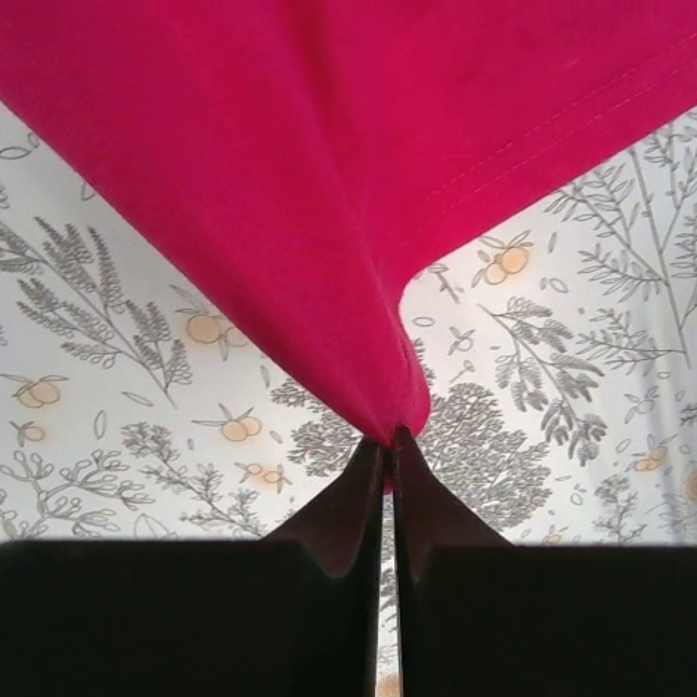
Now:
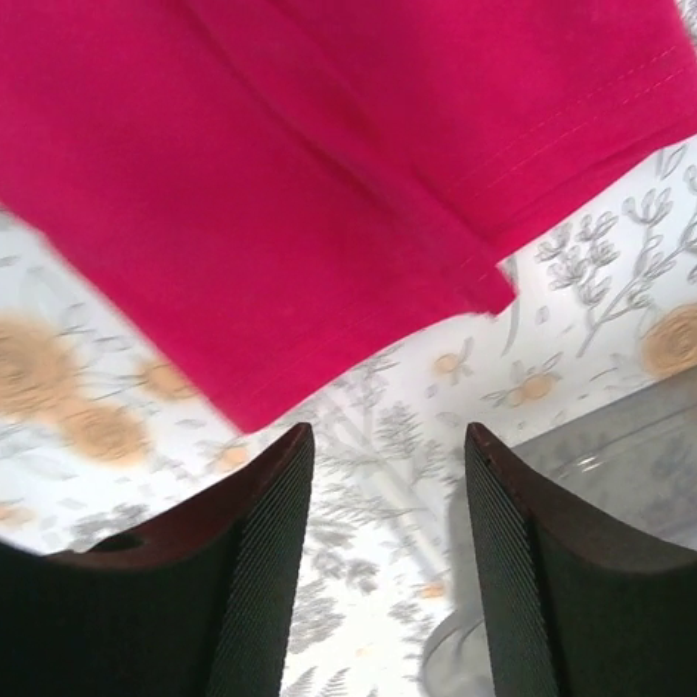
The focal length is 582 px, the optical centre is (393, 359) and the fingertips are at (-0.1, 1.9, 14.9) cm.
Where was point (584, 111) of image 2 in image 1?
out of view
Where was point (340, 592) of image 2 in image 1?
[557, 462]
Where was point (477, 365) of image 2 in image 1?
out of view
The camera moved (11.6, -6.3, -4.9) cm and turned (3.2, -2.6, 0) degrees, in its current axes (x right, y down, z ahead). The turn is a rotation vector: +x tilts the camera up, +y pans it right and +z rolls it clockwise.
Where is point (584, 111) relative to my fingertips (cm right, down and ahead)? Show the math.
Match in image 1: out of view, so can't triangulate
Depth ≈ 17.5 cm
Right of the camera = (x − centre x) × depth ÷ focal length = (584 − 393) × 17.5 ÷ 582 = 5.7 cm
Down from the camera = (y − centre y) × depth ÷ focal length = (111 − 359) × 17.5 ÷ 582 = -7.5 cm
Offset = (right, down, depth) − fingertips = (5.7, -7.5, 17.5) − (-0.1, 1.9, 14.9) = (5.8, -9.4, 2.6) cm
Between the fingers? no
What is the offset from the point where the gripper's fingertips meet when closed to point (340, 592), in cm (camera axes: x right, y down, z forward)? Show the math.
Match in image 1: (557, 462)
Lens distortion: small
Without the rotation = (557, 462) rotated by (-3.2, 2.6, 0) degrees = (588, 498)
Parallax in x = 588 − 340 = 248 px
Pixels from centre = 588 − 393 = 195 px
Depth = (focal length × move right − pixels from centre × move ahead) ÷ parallax = (582 × 11.6 − 195 × (-4.9)) ÷ 248 = (6751.2 − (-955.5)) ÷ 248 = 7706.7 ÷ 248 = 31.1 cm
Right of the camera = (x − centre x) × depth ÷ focal length = (340 − 393) × 31.1 ÷ 582 = -2.8 cm
Down from the camera = (y − centre y) × depth ÷ focal length = (592 − 359) × 31.1 ÷ 582 = 12.5 cm
Offset = (right, down, depth) − fingertips = (-2.8, 12.5, 31.1) − (-0.1, 1.9, 14.9) = (-2.7, 10.6, 16.2) cm
Between the fingers? no
